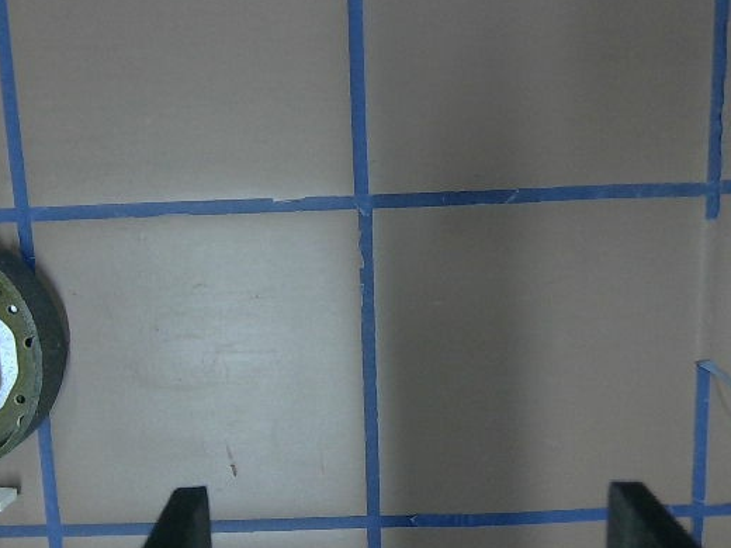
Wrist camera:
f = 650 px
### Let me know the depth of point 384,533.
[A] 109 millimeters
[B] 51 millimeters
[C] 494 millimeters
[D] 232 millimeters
C

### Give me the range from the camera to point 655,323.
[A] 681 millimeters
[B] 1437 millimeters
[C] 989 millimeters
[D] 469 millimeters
D

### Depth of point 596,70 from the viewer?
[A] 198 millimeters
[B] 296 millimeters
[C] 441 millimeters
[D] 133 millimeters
C

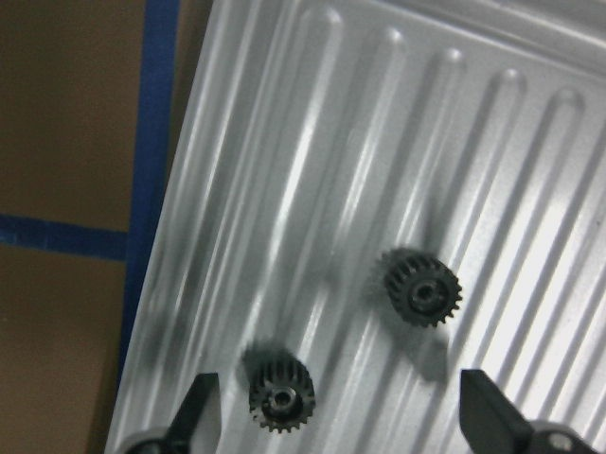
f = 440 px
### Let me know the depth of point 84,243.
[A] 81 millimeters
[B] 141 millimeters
B

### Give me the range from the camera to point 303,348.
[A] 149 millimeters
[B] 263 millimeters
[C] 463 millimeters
A

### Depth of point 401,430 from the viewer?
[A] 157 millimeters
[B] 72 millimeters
A

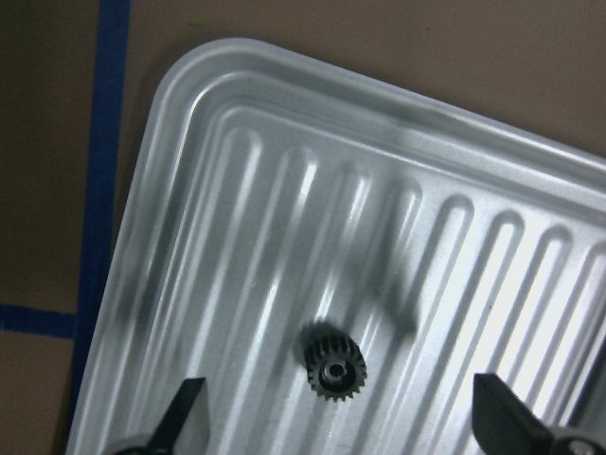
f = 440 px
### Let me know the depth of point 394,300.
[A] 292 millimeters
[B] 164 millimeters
B

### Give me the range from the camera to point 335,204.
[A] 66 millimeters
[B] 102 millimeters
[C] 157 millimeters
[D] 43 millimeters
C

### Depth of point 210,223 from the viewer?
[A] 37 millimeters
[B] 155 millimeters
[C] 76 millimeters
B

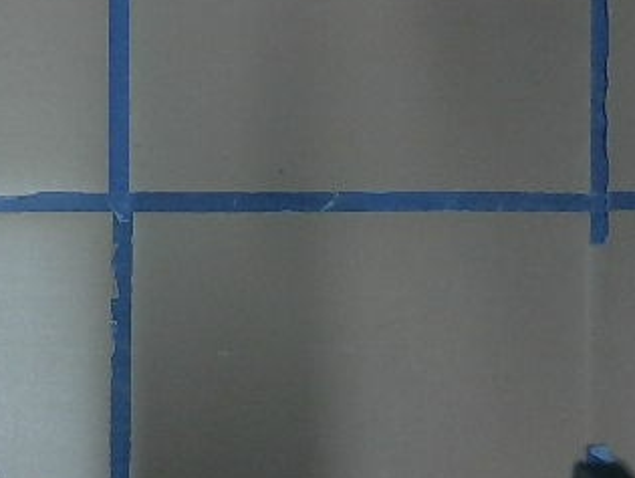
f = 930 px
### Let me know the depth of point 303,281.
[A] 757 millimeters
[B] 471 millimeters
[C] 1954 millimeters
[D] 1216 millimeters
B

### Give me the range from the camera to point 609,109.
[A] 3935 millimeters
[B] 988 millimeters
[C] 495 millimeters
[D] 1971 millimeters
C

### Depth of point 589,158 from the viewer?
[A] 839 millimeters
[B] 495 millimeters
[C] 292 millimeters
B

